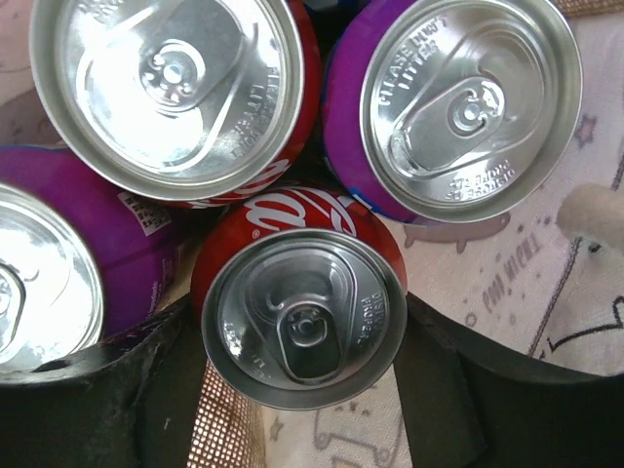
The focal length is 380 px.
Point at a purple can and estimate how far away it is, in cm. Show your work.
Position in the image: (131, 234)
Edge pixels: (56, 149), (158, 300)
Size in the image = sqrt((158 - 56)^2 + (300 - 149)^2) = 182 px
Actual size ≈ 4.8 cm
Distance from the camera = focal length * actual size / size in the image = 380 * 4.8 / 182 = 10.0 cm
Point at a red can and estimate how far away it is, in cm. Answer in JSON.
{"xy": [283, 209], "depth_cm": 9.9}
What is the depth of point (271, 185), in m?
0.110
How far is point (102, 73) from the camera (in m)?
0.076
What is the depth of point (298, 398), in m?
0.105
